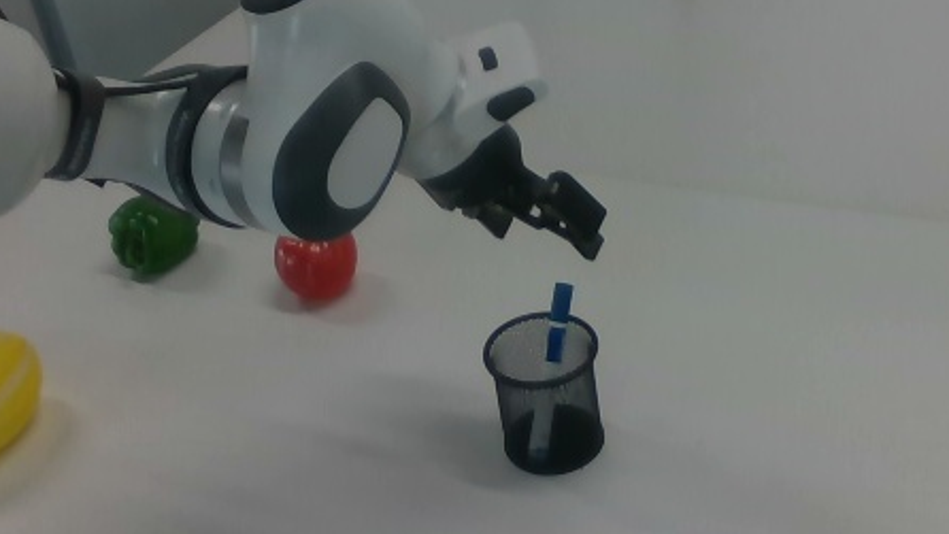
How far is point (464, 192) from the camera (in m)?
0.905
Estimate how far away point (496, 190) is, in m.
0.913
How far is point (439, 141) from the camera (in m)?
0.852
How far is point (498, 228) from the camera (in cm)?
104.6
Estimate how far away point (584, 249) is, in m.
0.980
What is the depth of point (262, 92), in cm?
75.9
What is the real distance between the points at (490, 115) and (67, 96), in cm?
26.8
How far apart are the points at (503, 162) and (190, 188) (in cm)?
22.2
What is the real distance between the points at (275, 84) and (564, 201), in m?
0.248
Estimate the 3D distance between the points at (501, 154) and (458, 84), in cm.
7.5
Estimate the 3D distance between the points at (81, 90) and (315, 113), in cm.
13.8
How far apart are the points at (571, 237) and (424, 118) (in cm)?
17.6
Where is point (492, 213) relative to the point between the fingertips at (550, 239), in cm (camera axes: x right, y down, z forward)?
-4.6, -2.0, 0.9
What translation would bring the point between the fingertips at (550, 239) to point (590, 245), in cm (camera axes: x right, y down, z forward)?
2.8, 0.4, -5.4
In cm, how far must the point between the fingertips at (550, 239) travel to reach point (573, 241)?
6.5
